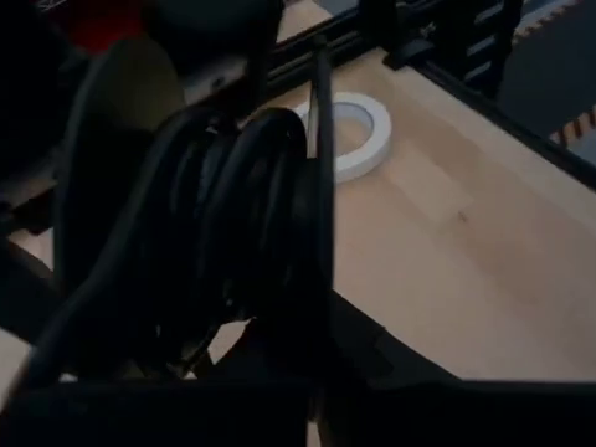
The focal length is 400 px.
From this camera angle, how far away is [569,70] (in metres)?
1.452

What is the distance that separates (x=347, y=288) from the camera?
0.322 meters

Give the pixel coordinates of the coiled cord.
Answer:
(241,224)

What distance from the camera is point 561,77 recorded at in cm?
143.7

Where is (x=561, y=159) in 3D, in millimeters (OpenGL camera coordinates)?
(221, 54, -352)

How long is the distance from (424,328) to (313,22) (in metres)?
0.443

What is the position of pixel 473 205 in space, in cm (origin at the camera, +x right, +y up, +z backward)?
(14.5, 1.5, -34.4)

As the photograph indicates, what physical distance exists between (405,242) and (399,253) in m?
0.012

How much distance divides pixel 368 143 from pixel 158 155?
321 mm

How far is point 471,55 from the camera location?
56.6 centimetres

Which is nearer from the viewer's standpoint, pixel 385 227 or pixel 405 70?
pixel 385 227

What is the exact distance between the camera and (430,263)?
32.1 centimetres

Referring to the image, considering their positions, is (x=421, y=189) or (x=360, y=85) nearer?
(x=421, y=189)

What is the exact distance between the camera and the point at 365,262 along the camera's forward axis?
0.332 metres

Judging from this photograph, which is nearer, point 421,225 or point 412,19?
point 421,225

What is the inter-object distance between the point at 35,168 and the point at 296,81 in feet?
1.303

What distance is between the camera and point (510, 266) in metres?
0.309

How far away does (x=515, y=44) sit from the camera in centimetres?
159.5
